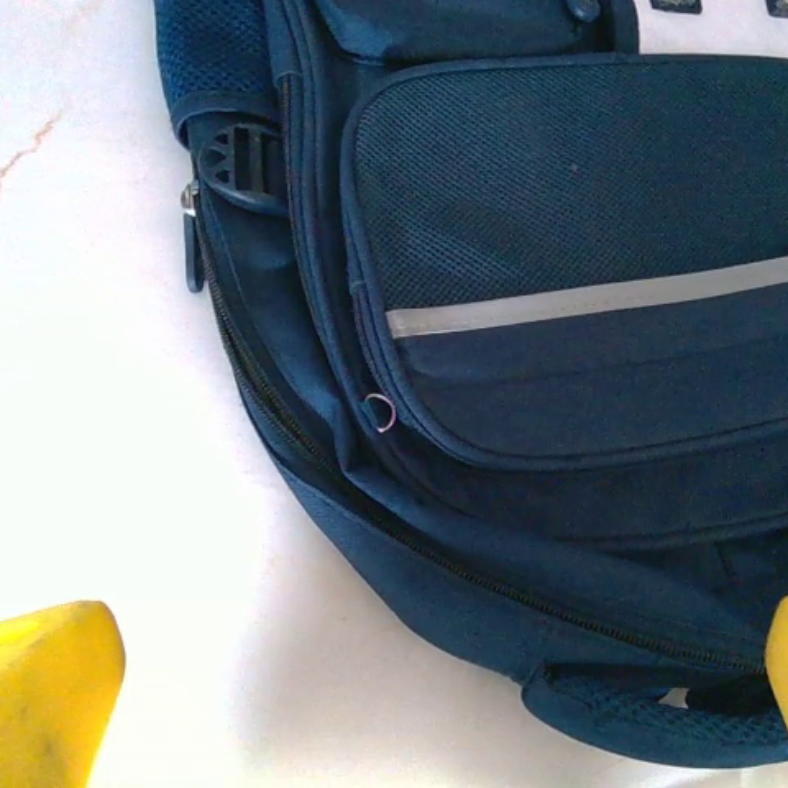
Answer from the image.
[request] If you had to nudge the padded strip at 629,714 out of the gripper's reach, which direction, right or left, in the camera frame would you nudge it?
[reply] right
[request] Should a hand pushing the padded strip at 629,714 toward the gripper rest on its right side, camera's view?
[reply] yes
